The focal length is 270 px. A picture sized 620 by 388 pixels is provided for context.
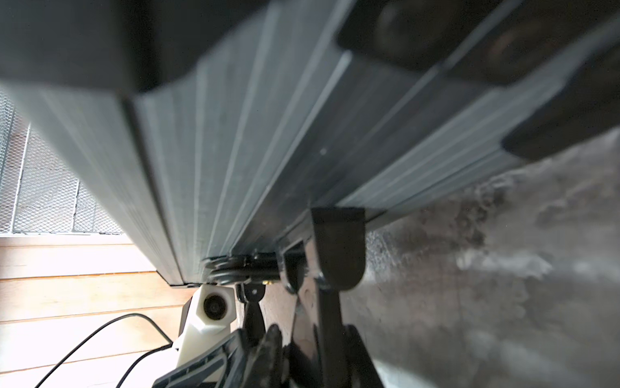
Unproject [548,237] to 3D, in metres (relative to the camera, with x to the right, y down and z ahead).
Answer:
(0.054, 0.009, 0.061)

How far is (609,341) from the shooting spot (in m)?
0.051

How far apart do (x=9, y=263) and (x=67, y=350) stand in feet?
0.573

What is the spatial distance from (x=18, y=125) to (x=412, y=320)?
70.0cm

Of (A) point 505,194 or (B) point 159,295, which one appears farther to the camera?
(B) point 159,295

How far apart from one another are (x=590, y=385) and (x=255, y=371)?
7.4 centimetres

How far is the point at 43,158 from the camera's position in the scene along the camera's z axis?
0.457 metres

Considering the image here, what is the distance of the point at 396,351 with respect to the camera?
108mm

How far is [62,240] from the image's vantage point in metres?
0.522

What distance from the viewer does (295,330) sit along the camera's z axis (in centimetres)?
9.0

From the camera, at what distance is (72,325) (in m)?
0.507

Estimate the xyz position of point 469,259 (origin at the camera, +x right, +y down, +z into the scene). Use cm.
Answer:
(4.6, 1.8, 7.9)

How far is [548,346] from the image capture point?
0.060 metres

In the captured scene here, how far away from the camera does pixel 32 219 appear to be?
42.1 centimetres

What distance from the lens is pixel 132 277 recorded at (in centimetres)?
55.0

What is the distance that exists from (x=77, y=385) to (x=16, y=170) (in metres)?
0.368

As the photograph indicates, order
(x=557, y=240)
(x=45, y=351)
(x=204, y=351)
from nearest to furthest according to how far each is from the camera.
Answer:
(x=557, y=240)
(x=204, y=351)
(x=45, y=351)

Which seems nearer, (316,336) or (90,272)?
(316,336)

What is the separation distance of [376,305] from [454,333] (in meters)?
0.041

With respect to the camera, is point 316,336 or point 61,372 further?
point 61,372

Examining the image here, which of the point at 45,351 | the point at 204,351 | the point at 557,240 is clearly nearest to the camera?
the point at 557,240

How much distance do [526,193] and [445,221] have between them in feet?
0.082

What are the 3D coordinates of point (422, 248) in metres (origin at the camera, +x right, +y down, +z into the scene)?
(0.040, 0.018, 0.096)
